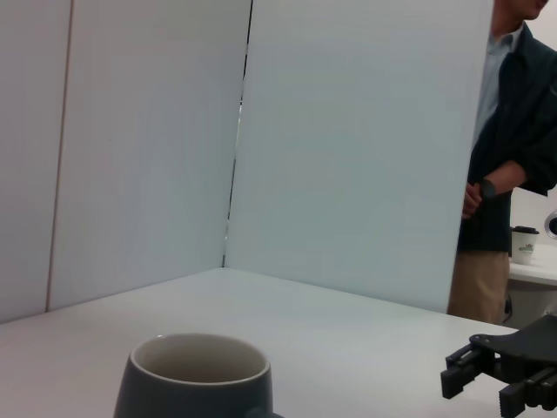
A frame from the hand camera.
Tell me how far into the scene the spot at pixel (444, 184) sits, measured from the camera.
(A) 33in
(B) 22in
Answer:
A
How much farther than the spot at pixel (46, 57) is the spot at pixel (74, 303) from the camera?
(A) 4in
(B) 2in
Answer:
A
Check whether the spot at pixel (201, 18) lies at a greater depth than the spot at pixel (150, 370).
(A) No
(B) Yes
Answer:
B
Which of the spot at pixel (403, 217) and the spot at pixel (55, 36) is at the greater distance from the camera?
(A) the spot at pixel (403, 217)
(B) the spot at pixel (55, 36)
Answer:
A
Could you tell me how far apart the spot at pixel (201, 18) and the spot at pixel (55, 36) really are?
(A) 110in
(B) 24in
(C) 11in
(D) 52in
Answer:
C
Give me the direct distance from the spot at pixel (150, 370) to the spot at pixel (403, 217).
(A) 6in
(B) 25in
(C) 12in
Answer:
B
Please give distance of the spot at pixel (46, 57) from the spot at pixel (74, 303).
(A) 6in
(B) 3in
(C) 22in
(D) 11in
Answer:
D
